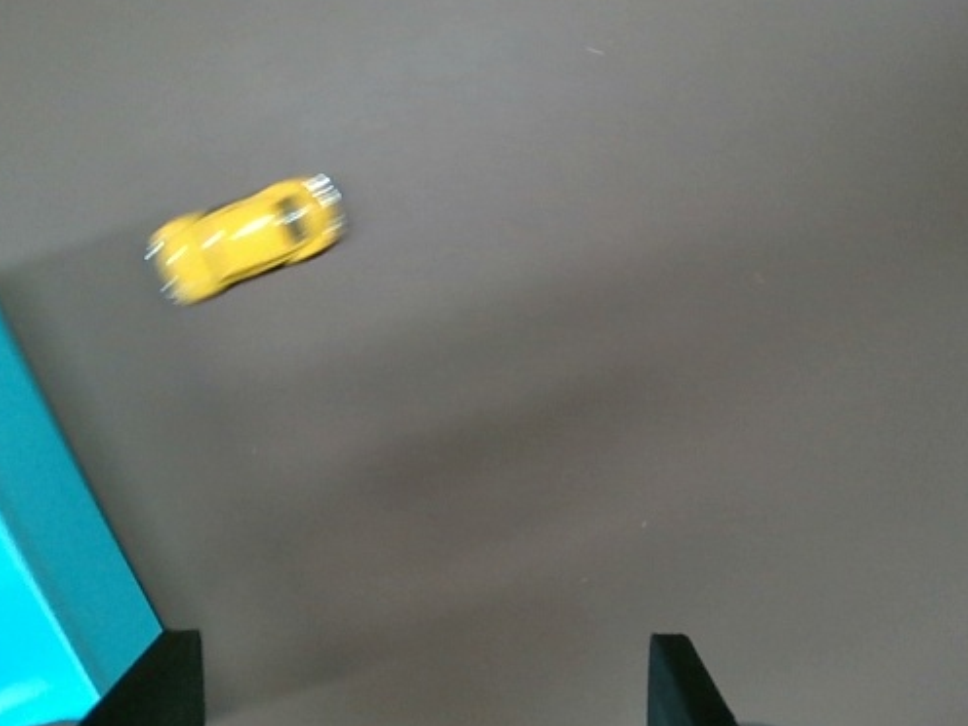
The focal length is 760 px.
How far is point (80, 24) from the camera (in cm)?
43.2
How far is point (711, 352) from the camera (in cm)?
49.7
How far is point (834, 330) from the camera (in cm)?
49.8
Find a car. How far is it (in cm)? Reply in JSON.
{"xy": [248, 241], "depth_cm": 45.7}
